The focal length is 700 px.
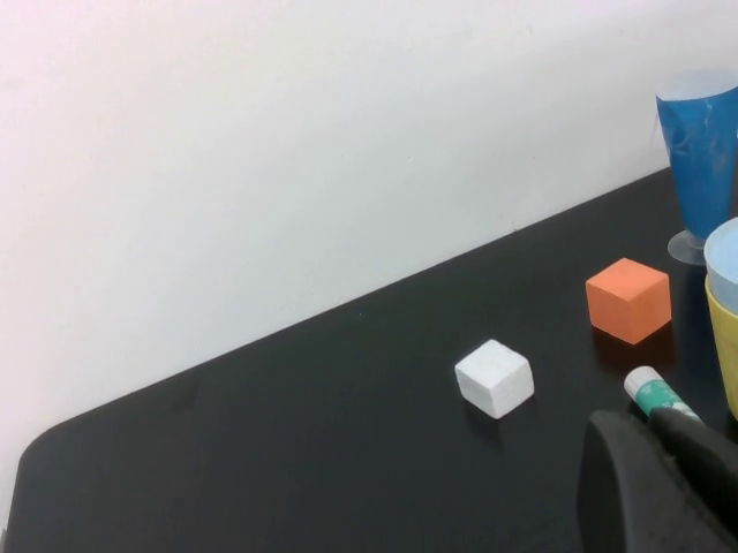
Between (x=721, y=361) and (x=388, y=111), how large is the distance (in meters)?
0.32

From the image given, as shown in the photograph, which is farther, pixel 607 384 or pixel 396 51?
pixel 396 51

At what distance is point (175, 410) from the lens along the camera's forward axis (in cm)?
56.1

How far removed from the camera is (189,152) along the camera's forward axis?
53.2 centimetres

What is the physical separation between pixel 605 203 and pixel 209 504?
0.45 meters

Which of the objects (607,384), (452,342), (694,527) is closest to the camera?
(694,527)

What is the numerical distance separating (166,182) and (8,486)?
0.958 ft

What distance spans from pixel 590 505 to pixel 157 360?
1.741 feet

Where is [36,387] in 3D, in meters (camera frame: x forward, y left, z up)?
(0.567, 0.269, -0.084)

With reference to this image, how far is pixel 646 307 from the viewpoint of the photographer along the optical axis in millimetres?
467

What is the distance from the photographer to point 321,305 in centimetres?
62.9

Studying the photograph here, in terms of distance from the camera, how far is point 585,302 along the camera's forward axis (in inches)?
21.11

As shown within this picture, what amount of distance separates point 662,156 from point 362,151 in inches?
12.36

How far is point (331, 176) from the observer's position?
581mm

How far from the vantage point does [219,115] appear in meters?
0.53

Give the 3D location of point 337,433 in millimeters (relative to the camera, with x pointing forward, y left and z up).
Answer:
(482, 24, -103)

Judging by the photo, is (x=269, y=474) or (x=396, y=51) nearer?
(x=269, y=474)

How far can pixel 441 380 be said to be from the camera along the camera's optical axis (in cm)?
50.1

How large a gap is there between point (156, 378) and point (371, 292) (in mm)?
202

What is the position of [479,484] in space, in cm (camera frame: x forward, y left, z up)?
(40.8, -6.2, -11.7)

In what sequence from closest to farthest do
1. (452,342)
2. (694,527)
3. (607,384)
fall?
(694,527)
(607,384)
(452,342)

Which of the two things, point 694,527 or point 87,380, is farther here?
point 87,380

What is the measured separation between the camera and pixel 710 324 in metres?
0.47
